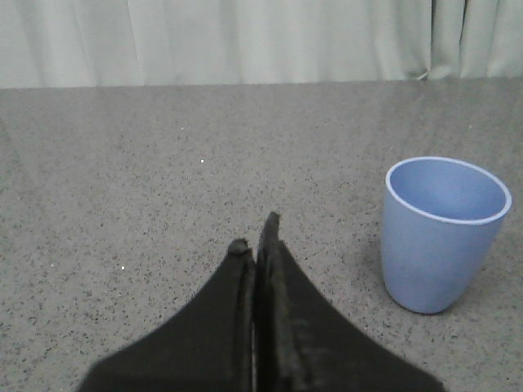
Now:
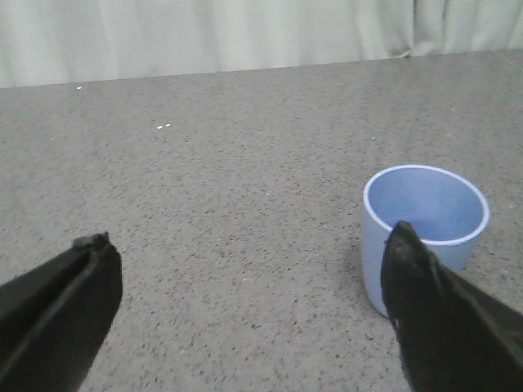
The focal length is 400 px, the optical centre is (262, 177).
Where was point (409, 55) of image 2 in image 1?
[426, 78]
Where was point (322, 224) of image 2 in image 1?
[340, 221]
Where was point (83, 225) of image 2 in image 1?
[105, 209]
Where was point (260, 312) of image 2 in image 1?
hidden
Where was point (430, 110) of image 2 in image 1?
[447, 126]
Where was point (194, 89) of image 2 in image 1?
[217, 97]
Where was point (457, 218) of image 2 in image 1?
[478, 207]
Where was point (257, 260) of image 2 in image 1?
hidden
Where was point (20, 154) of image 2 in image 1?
[47, 144]
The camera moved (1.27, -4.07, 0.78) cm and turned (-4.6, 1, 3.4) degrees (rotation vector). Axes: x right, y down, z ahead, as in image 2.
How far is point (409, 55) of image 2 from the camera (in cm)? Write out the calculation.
In image 1: (426, 78)
Lens distortion: small
Without the rotation = (426, 78) rotated by (4.6, -1, -3.4) degrees = (415, 34)
Disparity in y = 34 − 55 = -21 px
Pixels from centre = 34 − 177 = -143 px
Depth = (focal length × move down − pixels from centre × move ahead) / disparity = (400 × (-4.07) − (-143) × 0.78) / (-21) = (-1628 − (-111.54)) / (-21) = -1516.46 / (-21) = 72.2 cm
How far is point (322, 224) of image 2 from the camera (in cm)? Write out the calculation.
In image 1: (340, 221)
Lens distortion: small
Without the rotation = (340, 221) rotated by (4.6, -1, -3.4) degrees = (334, 184)
Disparity in y = 184 − 224 = -40 px
Pixels from centre = 184 − 177 = 7 px
Depth = (focal length × move down − pixels from centre × move ahead) / disparity = (400 × (-4.07) − 7 × 0.78) / (-40) = (-1628 − 5.46) / (-40) = -1633.46 / (-40) = 40.8 cm
